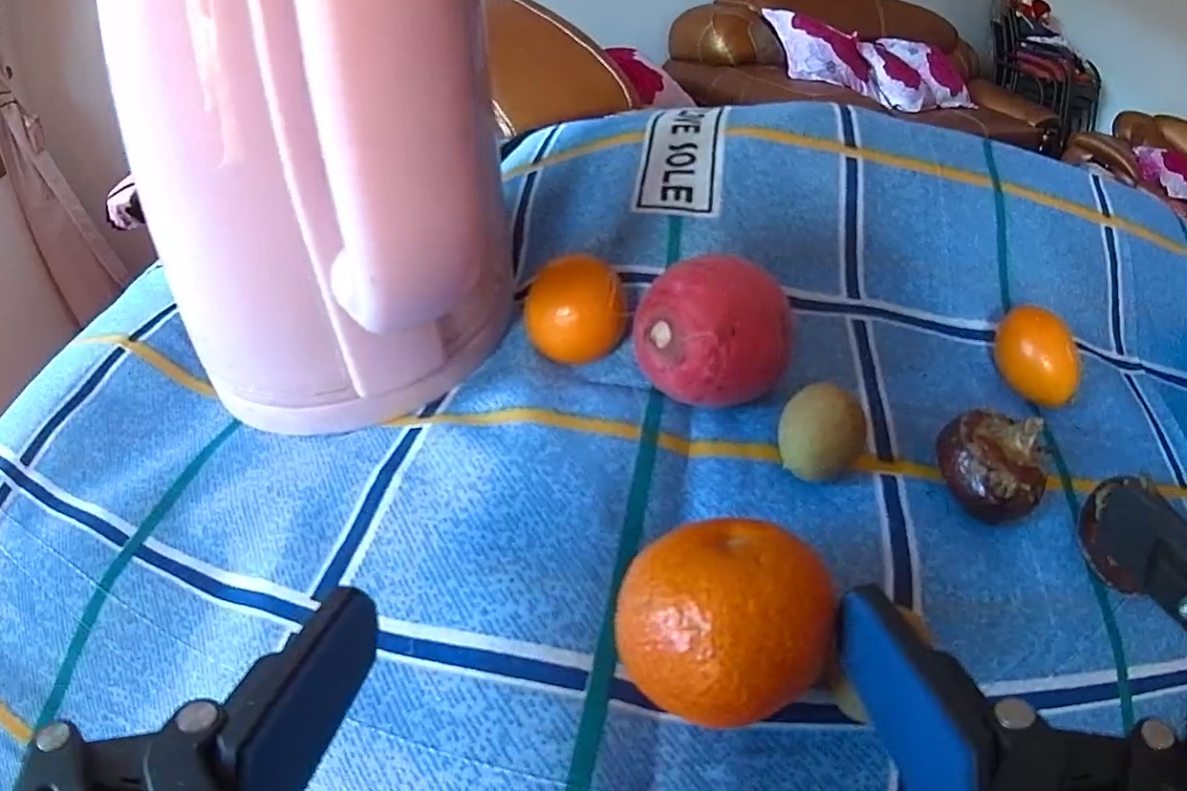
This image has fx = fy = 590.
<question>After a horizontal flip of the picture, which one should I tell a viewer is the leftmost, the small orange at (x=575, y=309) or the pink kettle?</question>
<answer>the small orange</answer>
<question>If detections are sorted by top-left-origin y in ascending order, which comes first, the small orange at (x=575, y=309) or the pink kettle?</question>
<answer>the pink kettle</answer>
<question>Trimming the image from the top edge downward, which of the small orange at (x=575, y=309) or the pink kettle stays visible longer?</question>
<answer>the small orange</answer>
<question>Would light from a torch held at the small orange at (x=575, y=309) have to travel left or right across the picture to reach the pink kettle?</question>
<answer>left</answer>
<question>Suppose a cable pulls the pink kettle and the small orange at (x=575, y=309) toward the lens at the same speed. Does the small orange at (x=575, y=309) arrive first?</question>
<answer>no</answer>
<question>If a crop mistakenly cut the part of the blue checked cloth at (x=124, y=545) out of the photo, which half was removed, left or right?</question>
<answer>left</answer>
